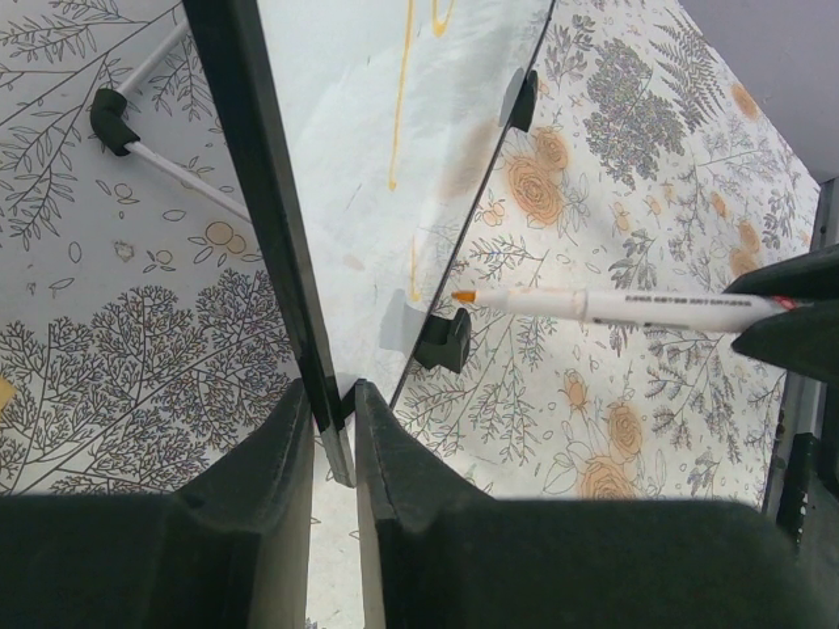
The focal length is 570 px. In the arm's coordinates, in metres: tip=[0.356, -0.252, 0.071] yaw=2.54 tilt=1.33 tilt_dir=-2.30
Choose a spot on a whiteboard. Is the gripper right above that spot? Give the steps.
Whiteboard: at (393, 71)
Spot straight below the gripper: (336, 391)
Offset right in the picture ~ -0.025 m (measured parallel to the ground, though from here the point appears right of the landing spot)
Offset up in the picture ~ 0.033 m
Picture right, in the arm's axes = (cos(yaw), sin(yaw)) = (cos(2.54), sin(2.54)) = (-0.824, 0.566)
Picture up, in the arm's axes = (-sin(yaw), cos(yaw)) = (-0.566, -0.824)
Move = offset right * picture right + offset up * picture up = -0.025 * (-0.824, 0.566) + 0.033 * (-0.566, -0.824) = (0.002, -0.041) m
New position = tip + move = (0.356, -0.252) + (0.002, -0.041) = (0.358, -0.293) m
Length of the move = sqrt(0.002**2 + (-0.041)**2) = 0.041 m
Lined up (within 0.02 m)? 0.041 >= 0.02, so no
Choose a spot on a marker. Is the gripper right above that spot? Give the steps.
Marker: at (711, 313)
Spot straight below the gripper: (336, 391)
Offset right in the picture ~ 0.080 m
Offset up in the picture ~ 0.017 m
Picture right, in the arm's axes = (cos(yaw), sin(yaw)) = (cos(2.54), sin(2.54)) = (-0.824, 0.566)
Picture up, in the arm's axes = (-sin(yaw), cos(yaw)) = (-0.566, -0.824)
Move = offset right * picture right + offset up * picture up = 0.080 * (-0.824, 0.566) + 0.017 * (-0.566, -0.824) = (-0.076, 0.031) m
New position = tip + move = (0.356, -0.252) + (-0.076, 0.031) = (0.280, -0.221) m
Length of the move = sqrt((-0.076)**2 + 0.031**2) = 0.082 m
Lined up (within 0.02 m)? 0.082 >= 0.02, so no
